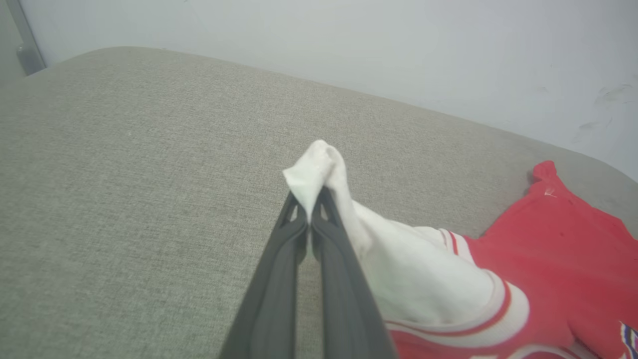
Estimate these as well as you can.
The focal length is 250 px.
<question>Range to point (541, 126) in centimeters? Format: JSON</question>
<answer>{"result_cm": 64.2}</answer>
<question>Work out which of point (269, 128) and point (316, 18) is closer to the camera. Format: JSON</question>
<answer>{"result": "point (269, 128)"}</answer>
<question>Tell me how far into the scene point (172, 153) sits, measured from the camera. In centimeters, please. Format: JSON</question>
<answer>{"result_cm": 21.2}</answer>
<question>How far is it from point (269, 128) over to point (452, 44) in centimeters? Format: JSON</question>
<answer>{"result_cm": 49.8}</answer>
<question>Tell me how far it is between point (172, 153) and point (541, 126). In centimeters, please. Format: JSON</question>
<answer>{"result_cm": 86.7}</answer>
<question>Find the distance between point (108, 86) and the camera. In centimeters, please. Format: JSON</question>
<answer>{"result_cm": 27.3}</answer>
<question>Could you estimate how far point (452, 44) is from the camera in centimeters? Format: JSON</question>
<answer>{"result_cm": 52.8}</answer>
